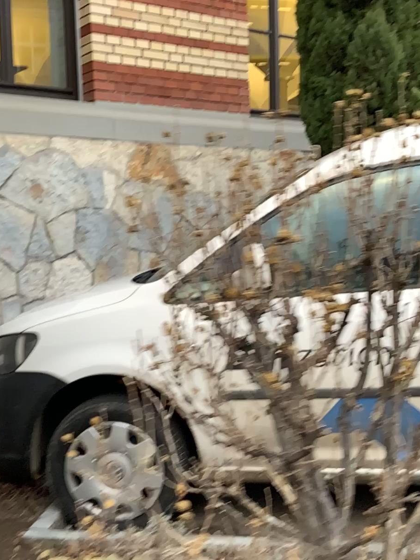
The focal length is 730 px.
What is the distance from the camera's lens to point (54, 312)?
322cm

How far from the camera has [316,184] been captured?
1.49 m

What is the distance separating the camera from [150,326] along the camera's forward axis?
3.02 metres

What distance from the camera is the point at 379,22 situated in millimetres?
4936

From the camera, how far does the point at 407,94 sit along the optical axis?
5.01 m

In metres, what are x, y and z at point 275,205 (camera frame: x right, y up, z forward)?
(0.13, 0.14, 1.42)

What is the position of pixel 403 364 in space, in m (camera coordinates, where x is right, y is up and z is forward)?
(0.38, -0.17, 1.46)

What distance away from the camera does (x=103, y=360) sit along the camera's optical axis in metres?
3.09

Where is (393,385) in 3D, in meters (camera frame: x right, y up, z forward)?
(0.35, -0.20, 1.41)

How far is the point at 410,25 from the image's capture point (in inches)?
198

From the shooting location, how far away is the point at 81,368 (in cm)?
312

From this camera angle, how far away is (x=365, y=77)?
494cm
